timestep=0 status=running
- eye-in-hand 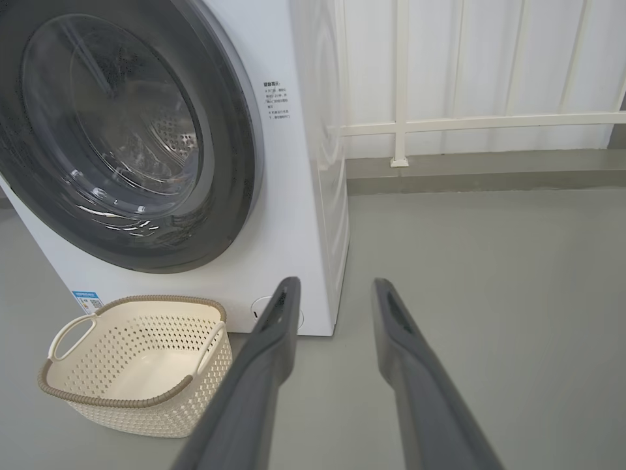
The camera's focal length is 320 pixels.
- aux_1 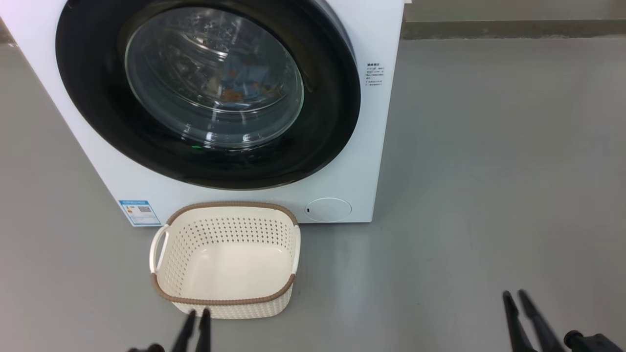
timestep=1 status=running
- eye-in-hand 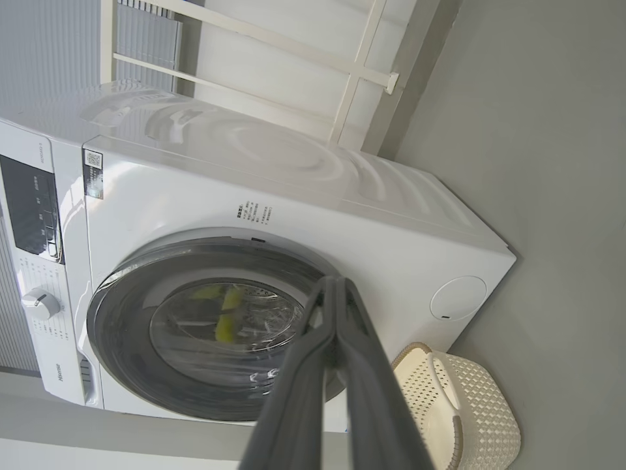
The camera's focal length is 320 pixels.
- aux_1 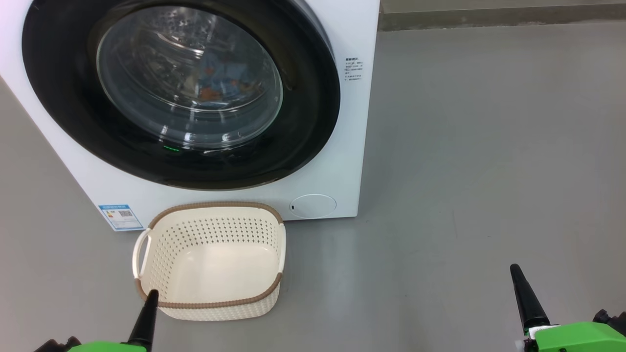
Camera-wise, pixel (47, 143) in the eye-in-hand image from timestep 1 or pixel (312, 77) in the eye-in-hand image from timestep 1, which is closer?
pixel (47, 143) in the eye-in-hand image from timestep 1
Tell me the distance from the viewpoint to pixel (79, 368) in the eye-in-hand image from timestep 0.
approximately 567 mm
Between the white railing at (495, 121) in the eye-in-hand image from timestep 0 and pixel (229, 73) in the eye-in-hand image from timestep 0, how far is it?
approximately 1049 mm
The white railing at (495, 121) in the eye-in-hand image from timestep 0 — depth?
approximately 1081 mm
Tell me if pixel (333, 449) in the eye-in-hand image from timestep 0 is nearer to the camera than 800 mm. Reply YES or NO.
YES
